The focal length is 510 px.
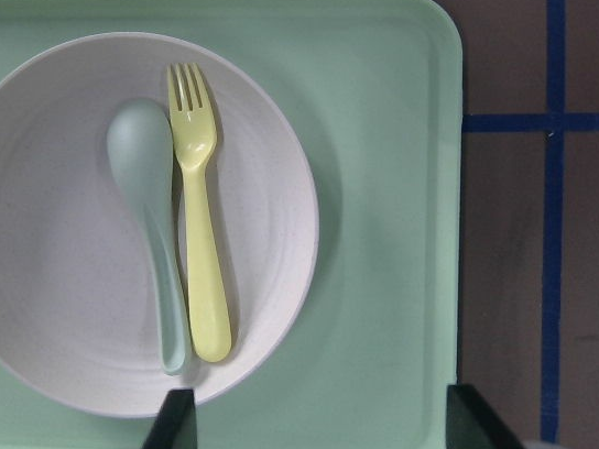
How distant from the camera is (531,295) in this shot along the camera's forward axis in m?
0.287

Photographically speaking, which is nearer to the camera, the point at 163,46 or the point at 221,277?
the point at 163,46

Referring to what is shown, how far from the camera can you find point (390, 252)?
286 millimetres

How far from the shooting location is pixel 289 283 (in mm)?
271

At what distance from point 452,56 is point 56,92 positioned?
0.216 metres

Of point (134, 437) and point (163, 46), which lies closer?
point (163, 46)

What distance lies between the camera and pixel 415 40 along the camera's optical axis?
0.283m

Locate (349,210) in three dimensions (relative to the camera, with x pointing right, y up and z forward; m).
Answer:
(0.028, 0.008, 0.286)

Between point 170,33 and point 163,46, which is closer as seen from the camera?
point 163,46

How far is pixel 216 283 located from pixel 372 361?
97 mm

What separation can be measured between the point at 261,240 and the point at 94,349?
0.111m

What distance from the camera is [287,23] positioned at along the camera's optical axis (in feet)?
0.932

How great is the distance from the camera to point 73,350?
277 mm

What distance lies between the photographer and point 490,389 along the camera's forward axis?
0.946 ft

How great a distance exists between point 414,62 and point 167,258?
173mm

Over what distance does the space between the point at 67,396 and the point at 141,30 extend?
20.4cm

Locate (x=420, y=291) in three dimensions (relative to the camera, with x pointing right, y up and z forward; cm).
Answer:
(6.7, -3.7, 28.6)

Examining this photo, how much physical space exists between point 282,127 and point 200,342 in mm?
122

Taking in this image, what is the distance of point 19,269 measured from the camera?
0.279m

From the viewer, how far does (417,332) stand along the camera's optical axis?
28.7cm

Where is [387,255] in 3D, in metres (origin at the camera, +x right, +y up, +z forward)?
(0.049, -0.017, 0.286)
